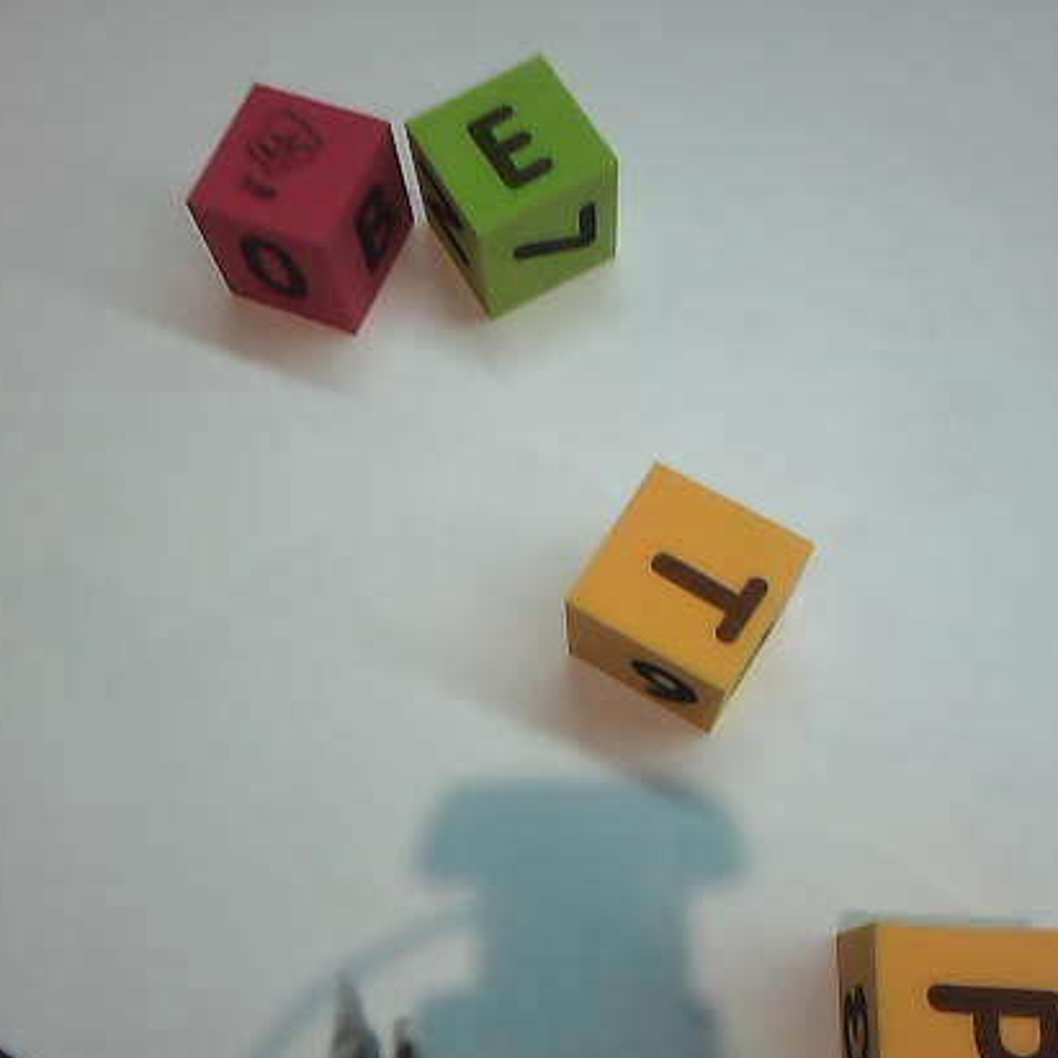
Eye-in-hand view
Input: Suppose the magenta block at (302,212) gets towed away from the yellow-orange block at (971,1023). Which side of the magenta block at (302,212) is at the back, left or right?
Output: Right.
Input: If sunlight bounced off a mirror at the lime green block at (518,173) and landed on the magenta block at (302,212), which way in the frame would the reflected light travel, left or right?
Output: Left.
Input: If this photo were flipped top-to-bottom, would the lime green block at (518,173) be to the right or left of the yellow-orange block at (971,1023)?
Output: Left.
